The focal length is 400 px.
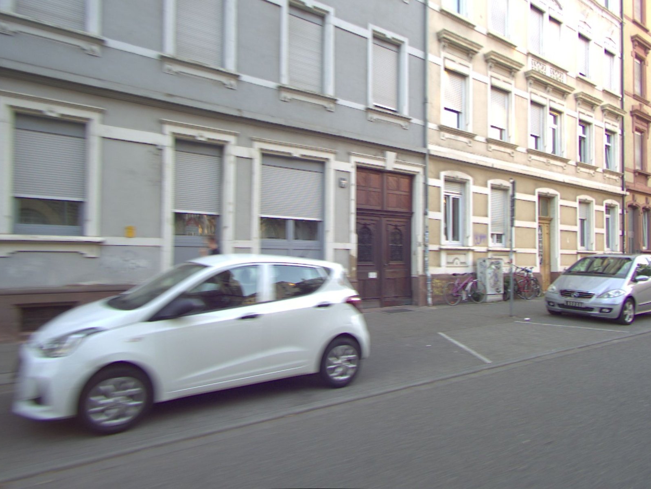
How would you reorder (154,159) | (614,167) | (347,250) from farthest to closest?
(614,167) → (347,250) → (154,159)

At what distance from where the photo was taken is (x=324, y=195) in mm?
10092

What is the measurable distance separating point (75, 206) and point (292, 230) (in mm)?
4788

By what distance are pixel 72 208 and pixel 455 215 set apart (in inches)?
427

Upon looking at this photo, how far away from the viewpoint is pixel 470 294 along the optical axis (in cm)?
1291

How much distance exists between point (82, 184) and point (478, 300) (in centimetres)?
1107

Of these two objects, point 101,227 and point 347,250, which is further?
point 347,250

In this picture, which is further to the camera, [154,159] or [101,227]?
[154,159]

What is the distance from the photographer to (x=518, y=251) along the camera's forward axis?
14.8m

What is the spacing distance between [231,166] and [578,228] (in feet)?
53.4

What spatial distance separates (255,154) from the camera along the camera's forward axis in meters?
9.03

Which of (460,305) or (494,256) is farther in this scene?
(494,256)

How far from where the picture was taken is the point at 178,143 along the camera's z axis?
27.6 ft

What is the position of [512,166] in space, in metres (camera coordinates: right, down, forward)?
(6.63, -2.64, 14.34)

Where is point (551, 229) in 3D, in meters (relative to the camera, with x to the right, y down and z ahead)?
(9.05, -0.58, 16.21)

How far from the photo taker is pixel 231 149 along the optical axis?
873 cm

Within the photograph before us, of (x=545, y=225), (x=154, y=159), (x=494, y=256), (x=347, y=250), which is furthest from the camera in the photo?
(x=545, y=225)

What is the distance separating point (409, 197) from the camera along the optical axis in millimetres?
11975

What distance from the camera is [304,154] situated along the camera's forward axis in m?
9.81

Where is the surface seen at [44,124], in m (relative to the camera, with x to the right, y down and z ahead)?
(-5.03, -2.06, 7.11)

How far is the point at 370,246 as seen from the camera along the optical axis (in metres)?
11.2

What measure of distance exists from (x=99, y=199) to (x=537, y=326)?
9.14m

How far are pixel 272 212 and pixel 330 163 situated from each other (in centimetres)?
197
